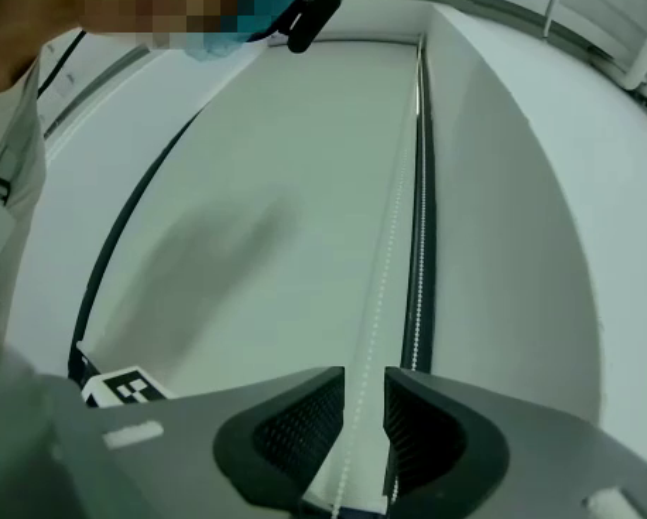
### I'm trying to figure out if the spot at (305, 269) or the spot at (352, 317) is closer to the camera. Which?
The spot at (352, 317)

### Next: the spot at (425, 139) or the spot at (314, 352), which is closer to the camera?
The spot at (314, 352)

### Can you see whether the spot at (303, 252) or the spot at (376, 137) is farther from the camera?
The spot at (376, 137)

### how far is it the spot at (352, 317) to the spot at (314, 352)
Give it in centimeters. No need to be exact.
7cm

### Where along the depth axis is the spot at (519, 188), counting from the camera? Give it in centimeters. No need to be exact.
10cm

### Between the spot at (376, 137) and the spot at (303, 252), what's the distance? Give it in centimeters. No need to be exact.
30cm

